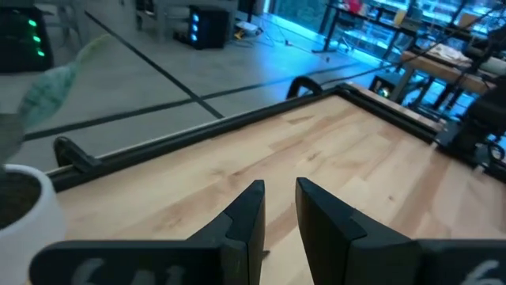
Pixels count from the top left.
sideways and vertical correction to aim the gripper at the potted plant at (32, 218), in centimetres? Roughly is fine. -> left by 20 cm; down by 8 cm
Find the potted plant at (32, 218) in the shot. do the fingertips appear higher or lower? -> higher
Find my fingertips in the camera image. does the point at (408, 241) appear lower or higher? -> lower
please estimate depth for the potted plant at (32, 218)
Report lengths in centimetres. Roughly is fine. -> ~22 cm
